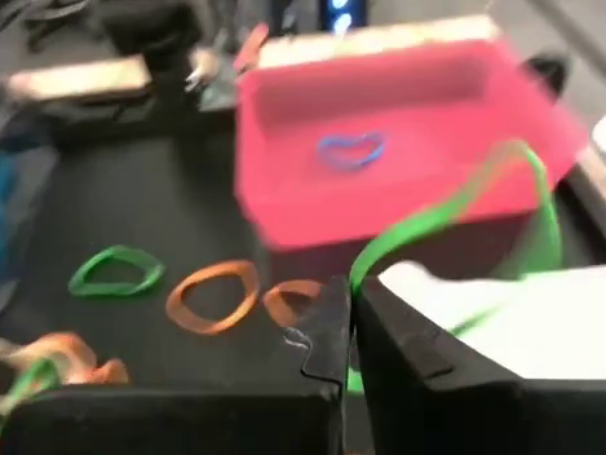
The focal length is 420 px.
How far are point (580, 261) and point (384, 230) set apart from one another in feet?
0.484

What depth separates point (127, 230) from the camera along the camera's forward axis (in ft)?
1.250

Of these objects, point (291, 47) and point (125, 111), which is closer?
point (125, 111)

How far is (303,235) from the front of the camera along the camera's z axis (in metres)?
0.336

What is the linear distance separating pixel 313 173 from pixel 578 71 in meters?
2.078

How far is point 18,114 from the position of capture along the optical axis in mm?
457

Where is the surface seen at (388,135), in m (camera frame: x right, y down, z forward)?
(0.086, -0.093, 0.422)

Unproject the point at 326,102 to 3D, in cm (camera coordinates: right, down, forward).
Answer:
(2.4, -13.0, 43.7)

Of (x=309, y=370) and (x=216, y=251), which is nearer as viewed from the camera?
(x=309, y=370)

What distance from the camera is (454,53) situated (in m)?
0.411

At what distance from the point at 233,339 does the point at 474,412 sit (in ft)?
0.875

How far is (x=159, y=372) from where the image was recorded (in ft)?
0.944

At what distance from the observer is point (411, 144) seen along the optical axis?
409 millimetres

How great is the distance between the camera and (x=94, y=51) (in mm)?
2301

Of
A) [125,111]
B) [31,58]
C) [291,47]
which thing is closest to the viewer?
[125,111]

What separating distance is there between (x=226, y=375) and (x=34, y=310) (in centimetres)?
17.2

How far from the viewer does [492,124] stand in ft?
1.334

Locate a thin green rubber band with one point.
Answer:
[450,242]
